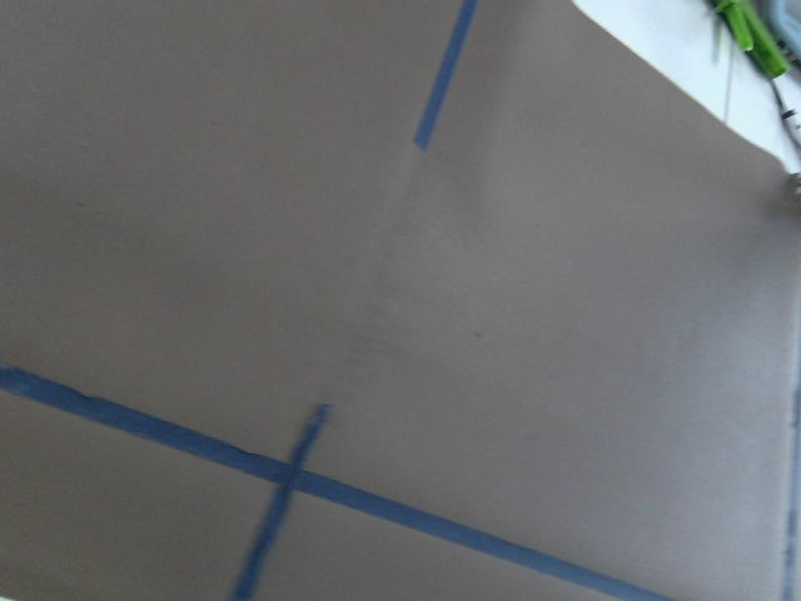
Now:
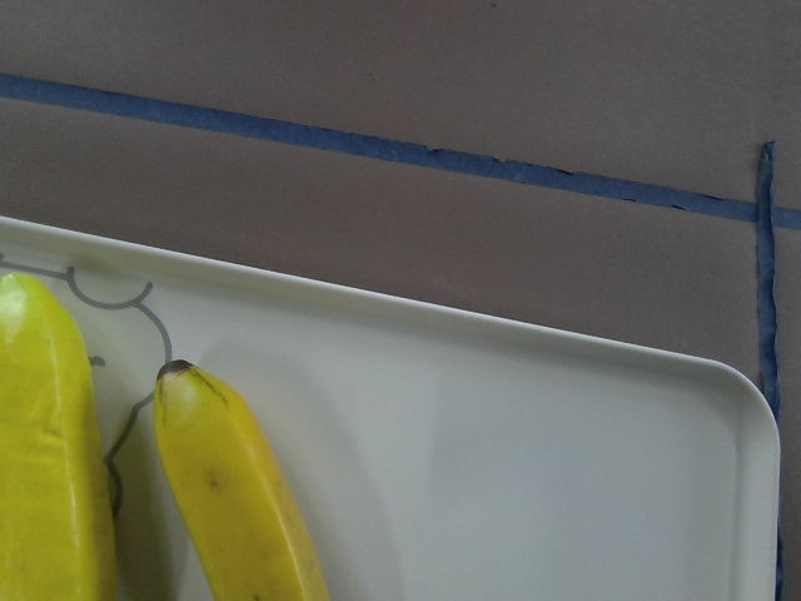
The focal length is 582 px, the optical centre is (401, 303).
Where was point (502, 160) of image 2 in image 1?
[16, 369]
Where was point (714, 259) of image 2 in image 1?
[226, 518]
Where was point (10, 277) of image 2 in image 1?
out of view
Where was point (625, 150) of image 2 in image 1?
[170, 385]
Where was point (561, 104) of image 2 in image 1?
[116, 323]
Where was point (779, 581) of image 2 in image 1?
out of view
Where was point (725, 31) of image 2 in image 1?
[328, 289]
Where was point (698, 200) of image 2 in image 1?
[234, 452]
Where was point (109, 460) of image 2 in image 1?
out of view
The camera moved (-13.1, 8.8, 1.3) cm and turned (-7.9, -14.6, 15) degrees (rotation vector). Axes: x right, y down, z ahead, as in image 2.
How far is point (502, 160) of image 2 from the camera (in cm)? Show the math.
Same point in image 1: (16, 369)
Lens distortion: small
With the camera's turn undone = (16, 369) rotated by (7.9, 14.6, -15) degrees = (220, 353)
Shift in x = 220 − 502 = -282 px
Pixels from centre = 220 − 401 = -181 px
Depth = (focal length × move right − pixels from centre × move ahead) / shift = (582 × (-13.1) − (-181) × 1.3) / (-282) = (-7624.2 − (-235.3)) / (-282) = -7388.9 / (-282) = 26.2 cm
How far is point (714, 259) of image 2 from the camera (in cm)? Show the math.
Same point in image 1: (226, 518)
Lens distortion: small
With the camera's turn undone = (226, 518) rotated by (7.9, 14.6, -15) degrees = (428, 442)
Shift in x = 428 − 714 = -286 px
Pixels from centre = 428 − 401 = 27 px
Depth = (focal length × move right − pixels from centre × move ahead) / shift = (582 × (-13.1) − 27 × 1.3) / (-286) = (-7624.2 − 35.1) / (-286) = -7659.3 / (-286) = 26.8 cm
